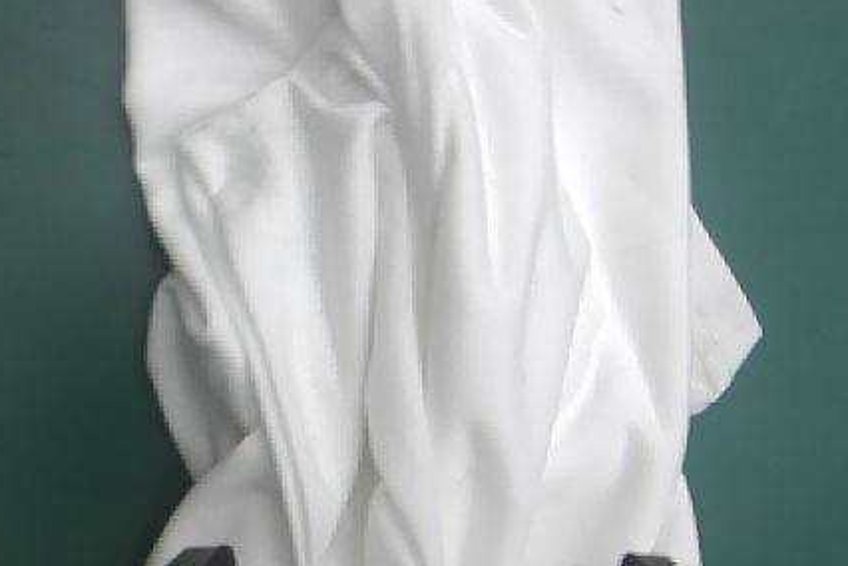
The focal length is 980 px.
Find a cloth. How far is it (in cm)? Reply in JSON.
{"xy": [450, 309], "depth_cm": 23.7}
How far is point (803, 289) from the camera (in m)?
0.326
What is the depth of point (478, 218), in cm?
24.0
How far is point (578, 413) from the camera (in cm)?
28.1
